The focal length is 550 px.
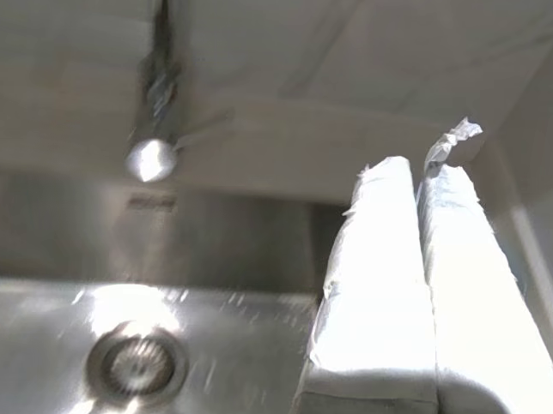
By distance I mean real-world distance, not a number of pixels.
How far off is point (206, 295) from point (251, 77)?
32.4 cm

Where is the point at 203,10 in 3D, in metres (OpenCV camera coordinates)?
(-0.067, -0.184, 0.534)

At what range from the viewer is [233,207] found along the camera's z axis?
639 mm

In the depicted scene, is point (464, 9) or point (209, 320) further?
point (209, 320)

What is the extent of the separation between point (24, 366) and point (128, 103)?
335 millimetres

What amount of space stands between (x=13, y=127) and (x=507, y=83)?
0.531 meters

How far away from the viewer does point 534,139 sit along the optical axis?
60.1cm

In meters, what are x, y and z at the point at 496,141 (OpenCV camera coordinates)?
(0.281, -0.084, 0.678)

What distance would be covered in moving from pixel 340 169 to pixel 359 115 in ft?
0.242

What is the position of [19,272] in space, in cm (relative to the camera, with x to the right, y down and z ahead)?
(-31.1, 8.0, 72.7)

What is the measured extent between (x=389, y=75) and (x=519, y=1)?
150mm

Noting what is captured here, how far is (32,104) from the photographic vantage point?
63.5 centimetres

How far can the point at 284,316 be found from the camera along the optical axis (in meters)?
0.780

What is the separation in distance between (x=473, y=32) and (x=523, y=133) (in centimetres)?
15.1

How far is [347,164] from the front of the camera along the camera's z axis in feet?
2.219

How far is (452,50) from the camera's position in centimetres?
56.4

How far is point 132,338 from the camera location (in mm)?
734

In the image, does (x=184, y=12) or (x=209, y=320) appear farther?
(x=209, y=320)

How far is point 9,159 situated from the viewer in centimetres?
59.0

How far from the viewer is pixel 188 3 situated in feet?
1.722
